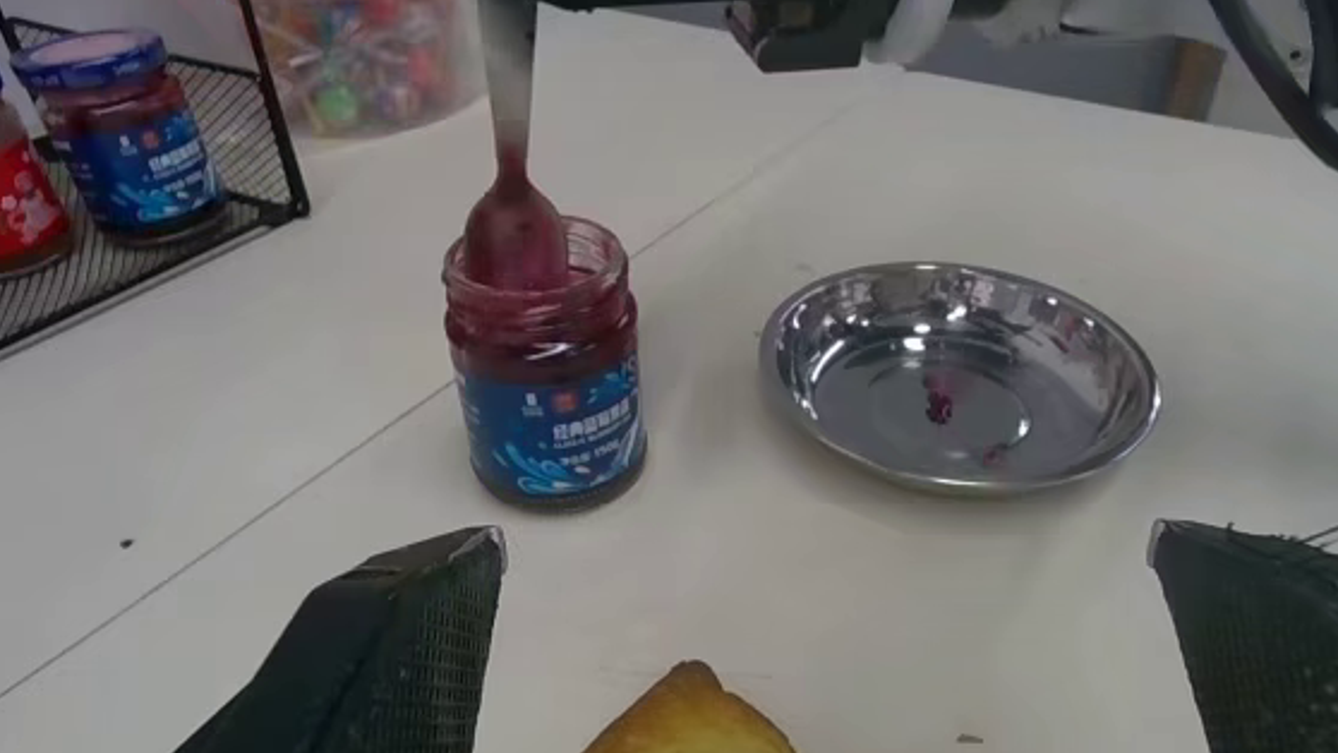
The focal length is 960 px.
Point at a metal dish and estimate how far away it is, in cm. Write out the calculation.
Location: (962, 377)
Endpoints: (761, 359), (1160, 399)
Size in the image = sqrt((1160 - 761)^2 + (399 - 359)^2) = 401 px
Physical size ≈ 13.9 cm
Depth = focal length * physical size / size in the image = 960 * 13.9 / 401 = 33.3 cm
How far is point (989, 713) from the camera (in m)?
0.25
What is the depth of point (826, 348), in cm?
37.1
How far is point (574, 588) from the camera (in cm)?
28.6
